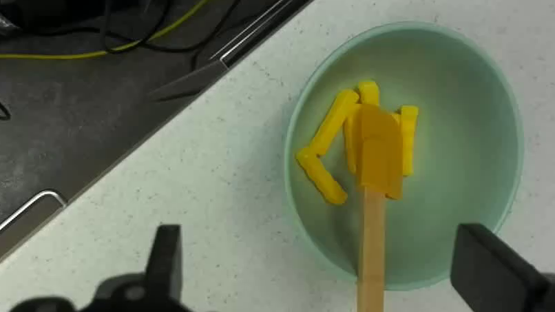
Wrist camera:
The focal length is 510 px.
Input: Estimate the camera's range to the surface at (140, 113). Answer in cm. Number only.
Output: 131.7
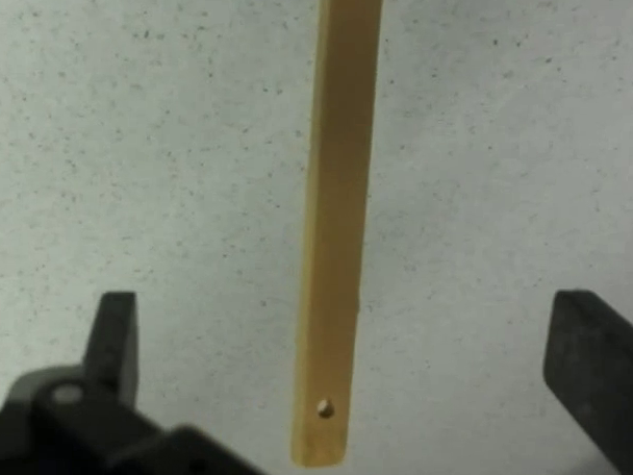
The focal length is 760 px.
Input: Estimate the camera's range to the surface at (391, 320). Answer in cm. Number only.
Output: 43.7
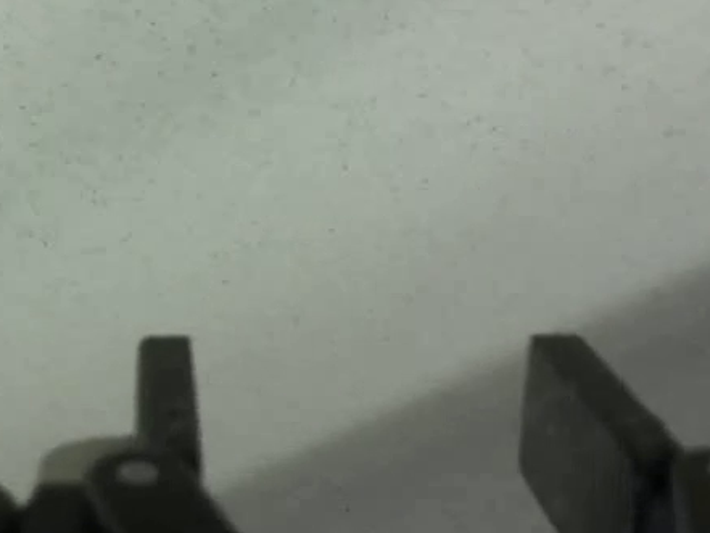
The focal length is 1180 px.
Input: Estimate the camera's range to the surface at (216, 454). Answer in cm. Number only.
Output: 63.7
